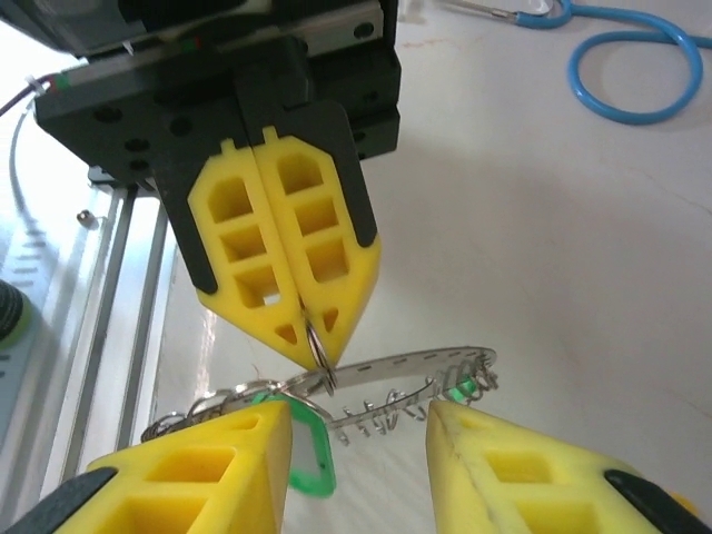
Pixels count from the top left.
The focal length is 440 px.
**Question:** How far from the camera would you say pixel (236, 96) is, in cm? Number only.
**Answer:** 11.7

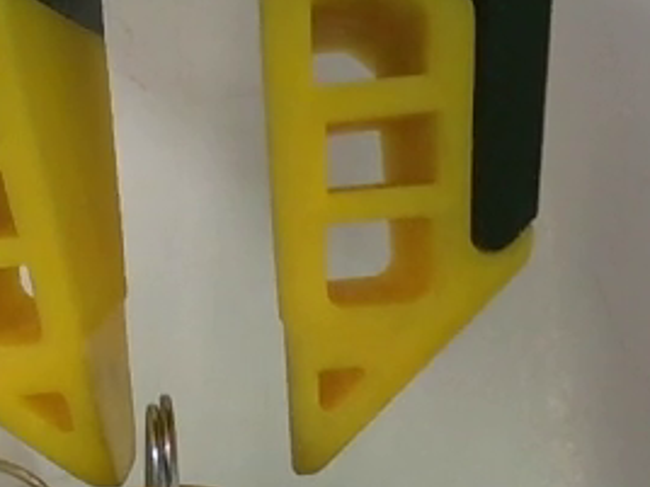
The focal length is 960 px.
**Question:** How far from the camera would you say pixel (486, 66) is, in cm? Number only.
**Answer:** 9.3

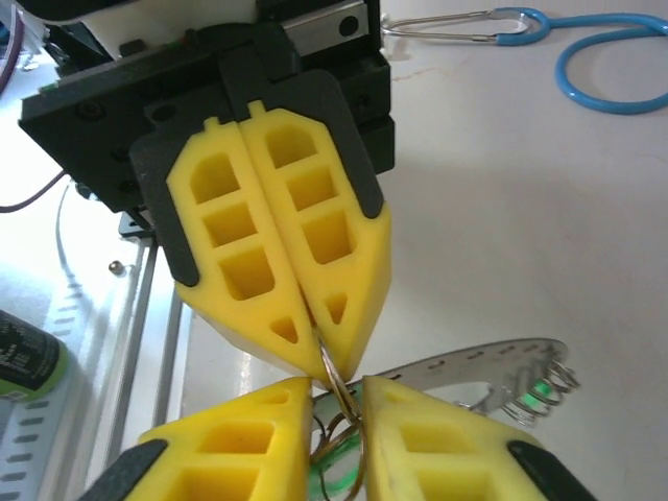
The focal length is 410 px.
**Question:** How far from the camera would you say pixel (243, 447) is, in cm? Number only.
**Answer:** 7.3

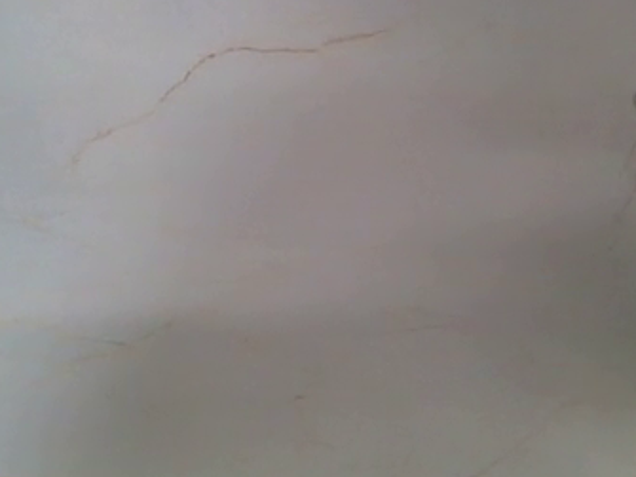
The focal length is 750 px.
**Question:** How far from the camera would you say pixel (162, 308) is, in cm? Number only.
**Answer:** 21.7

